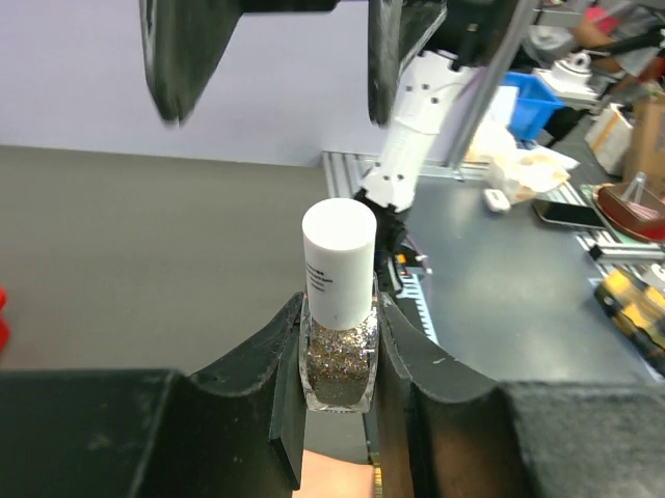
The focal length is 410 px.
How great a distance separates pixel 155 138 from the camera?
2.566ft

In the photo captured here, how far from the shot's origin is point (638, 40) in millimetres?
1200

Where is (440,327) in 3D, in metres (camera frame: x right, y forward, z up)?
(0.155, 0.614, -0.118)

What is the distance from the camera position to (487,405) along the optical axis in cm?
4.0

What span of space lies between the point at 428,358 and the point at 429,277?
0.608 meters

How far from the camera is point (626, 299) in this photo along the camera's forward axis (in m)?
0.670

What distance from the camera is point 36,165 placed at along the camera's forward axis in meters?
0.701

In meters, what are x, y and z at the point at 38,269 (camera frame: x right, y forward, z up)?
(-0.419, 0.562, -0.027)

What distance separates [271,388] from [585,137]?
3.513 m

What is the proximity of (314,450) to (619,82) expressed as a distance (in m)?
1.562

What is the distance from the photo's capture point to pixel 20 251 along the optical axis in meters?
0.577

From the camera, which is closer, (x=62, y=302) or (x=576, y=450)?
(x=576, y=450)

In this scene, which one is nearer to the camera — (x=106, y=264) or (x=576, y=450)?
(x=576, y=450)

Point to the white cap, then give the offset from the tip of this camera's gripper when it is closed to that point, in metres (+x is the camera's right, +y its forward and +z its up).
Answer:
(339,265), offset (-0.001, -0.068, 0.016)

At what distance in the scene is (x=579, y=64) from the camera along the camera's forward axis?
1.258 metres

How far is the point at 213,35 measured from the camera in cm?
13.2

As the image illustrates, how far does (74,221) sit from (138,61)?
0.288 m

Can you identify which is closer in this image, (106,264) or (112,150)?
(106,264)
